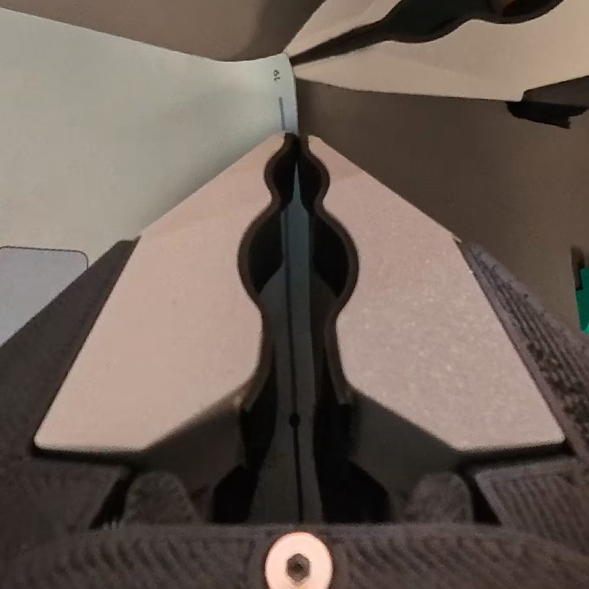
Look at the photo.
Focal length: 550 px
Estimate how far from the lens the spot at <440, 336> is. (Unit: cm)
~8.0 cm
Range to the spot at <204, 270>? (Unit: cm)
~9.1 cm
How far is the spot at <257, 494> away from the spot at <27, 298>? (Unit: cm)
~7.0 cm
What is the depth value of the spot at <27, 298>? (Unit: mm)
~120 mm
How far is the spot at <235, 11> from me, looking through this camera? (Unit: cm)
~15.7 cm
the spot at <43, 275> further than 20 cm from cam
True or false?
false
